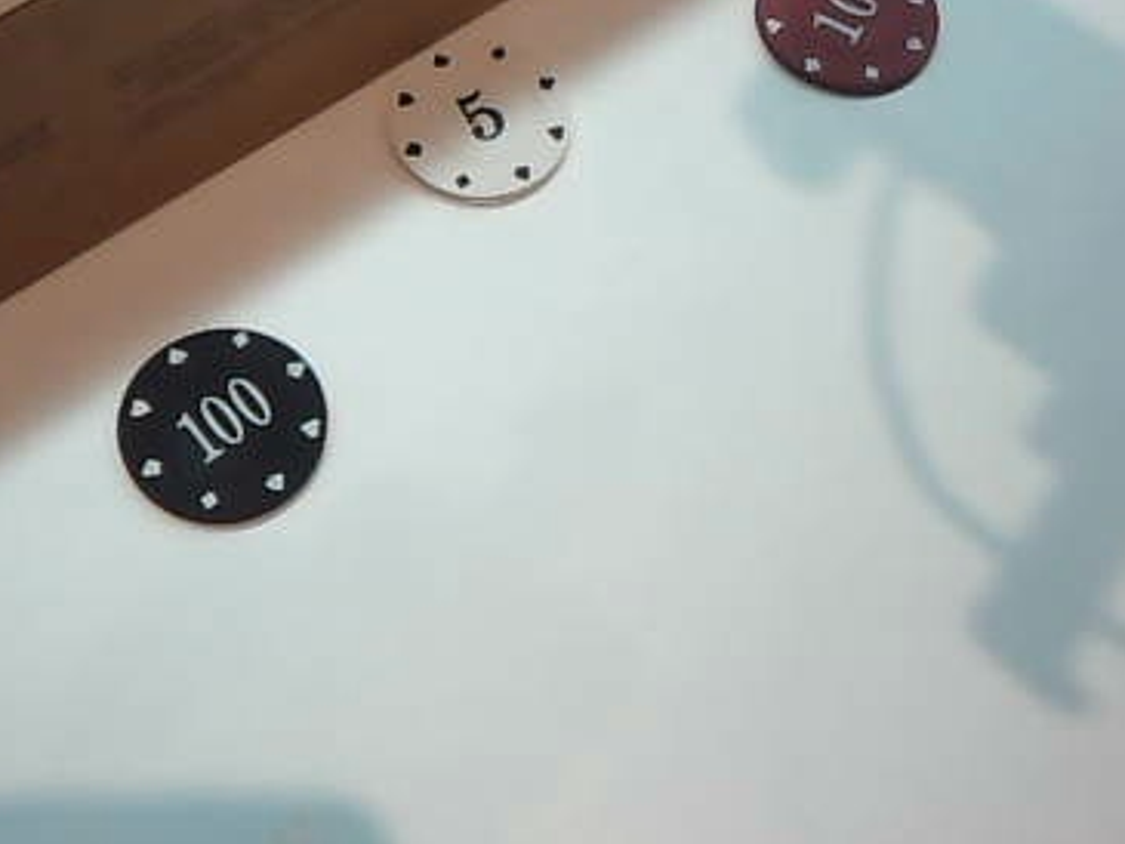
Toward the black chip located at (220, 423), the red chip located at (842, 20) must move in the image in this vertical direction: down.
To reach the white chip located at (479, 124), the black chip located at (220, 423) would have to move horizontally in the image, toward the right.
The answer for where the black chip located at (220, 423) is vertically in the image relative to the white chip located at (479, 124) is down.
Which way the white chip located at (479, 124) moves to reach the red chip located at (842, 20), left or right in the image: right.
